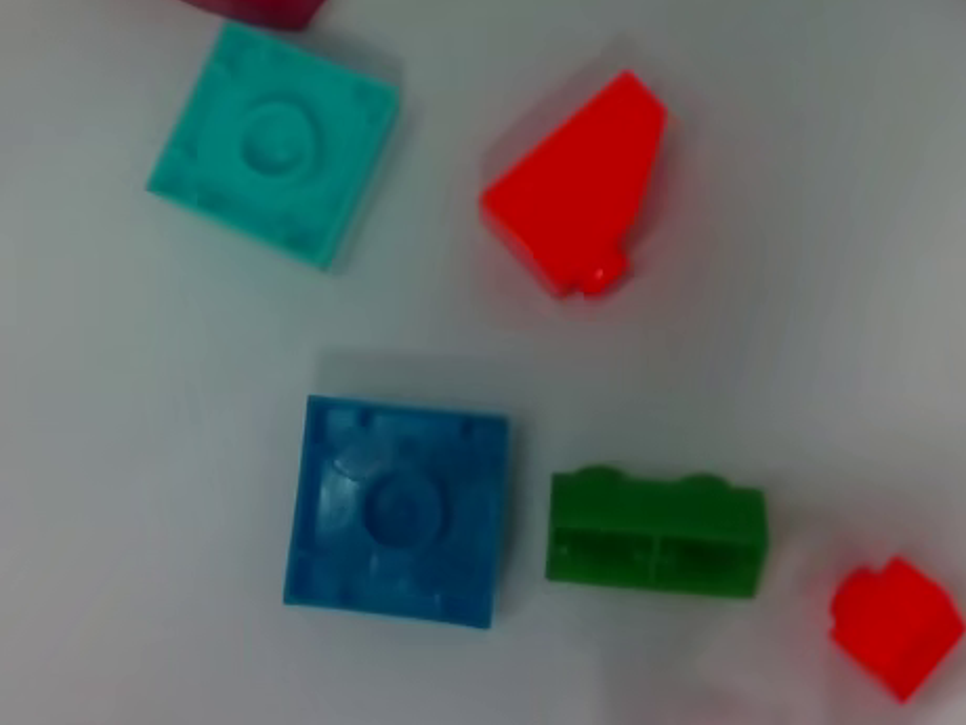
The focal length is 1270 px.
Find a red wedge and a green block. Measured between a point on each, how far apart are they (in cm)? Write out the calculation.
Red wedge: pixel (580, 188), depth ~ 19.7 cm
Green block: pixel (658, 532), depth ~ 18.6 cm
Gap in the image plane ~ 5.1 cm
Depth gap = 19.7 - 18.6 = 1.1 cm
Straight-line distance = sqrt(gap in the image plane**2 + depth gap**2) = sqrt(5.1**2 + 1.1**2) = 5.2 cm
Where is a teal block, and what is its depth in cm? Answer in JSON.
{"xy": [276, 141], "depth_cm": 20.7}
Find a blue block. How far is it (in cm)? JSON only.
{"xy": [400, 511], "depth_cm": 19.4}
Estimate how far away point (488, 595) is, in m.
0.190
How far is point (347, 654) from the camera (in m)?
0.199
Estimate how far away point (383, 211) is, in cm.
21.3
